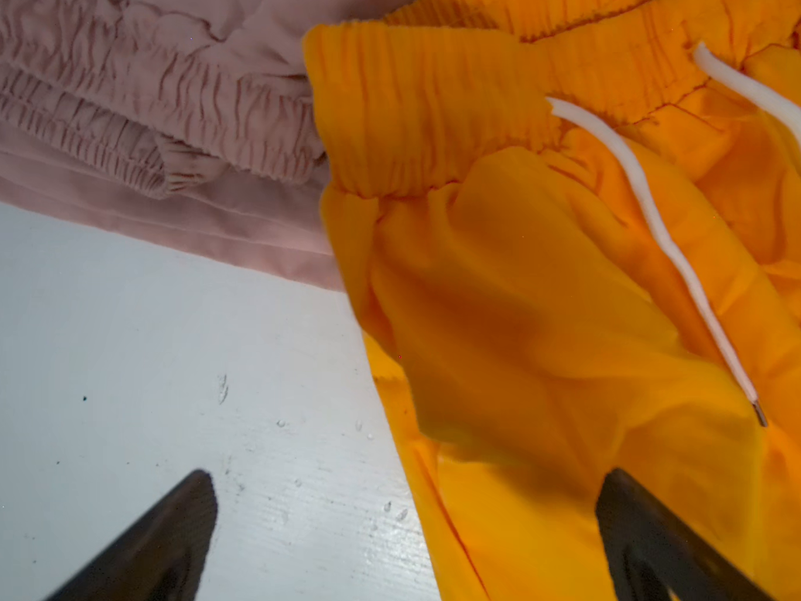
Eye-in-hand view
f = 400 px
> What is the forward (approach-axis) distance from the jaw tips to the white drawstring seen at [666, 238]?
71 millimeters
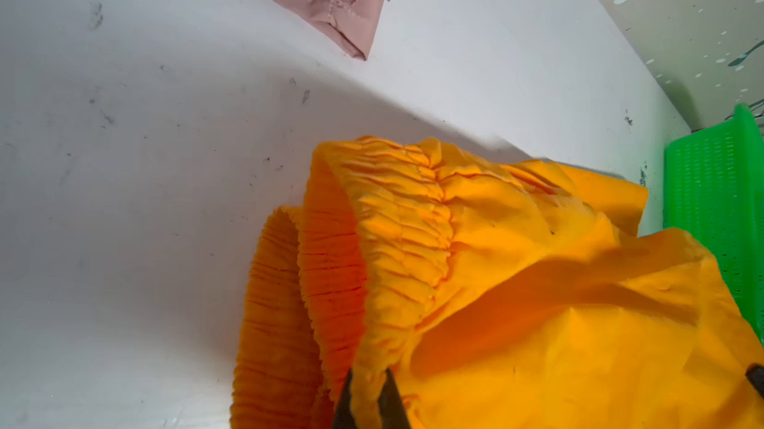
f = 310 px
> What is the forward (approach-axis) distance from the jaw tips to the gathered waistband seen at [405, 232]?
37 millimeters
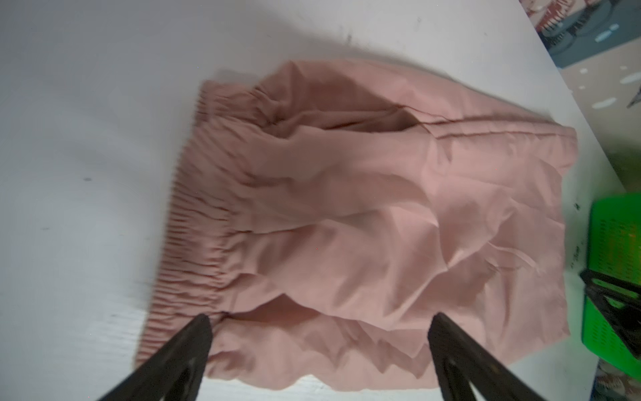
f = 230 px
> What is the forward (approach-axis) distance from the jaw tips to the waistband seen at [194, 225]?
64 millimeters
